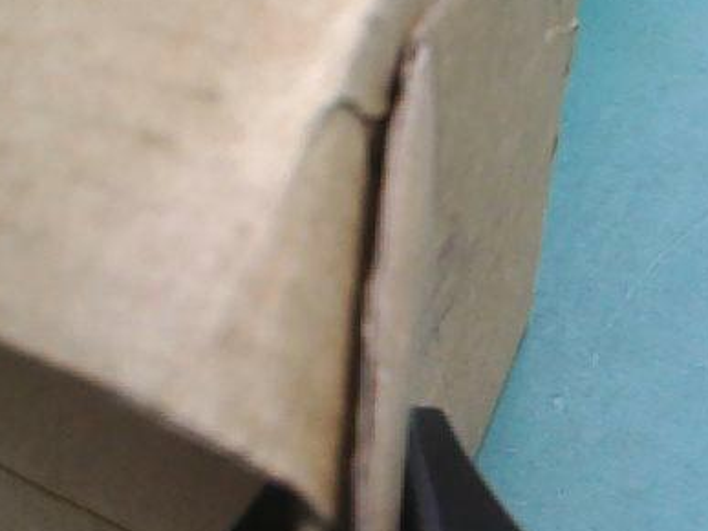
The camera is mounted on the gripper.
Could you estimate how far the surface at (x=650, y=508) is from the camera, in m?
0.235 metres
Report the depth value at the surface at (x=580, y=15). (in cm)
30.1 centimetres
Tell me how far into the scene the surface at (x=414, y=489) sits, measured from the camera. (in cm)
9.7 centimetres
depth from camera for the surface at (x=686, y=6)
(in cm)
29.9 centimetres
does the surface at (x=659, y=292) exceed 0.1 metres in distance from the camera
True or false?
True
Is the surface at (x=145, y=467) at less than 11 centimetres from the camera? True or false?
False
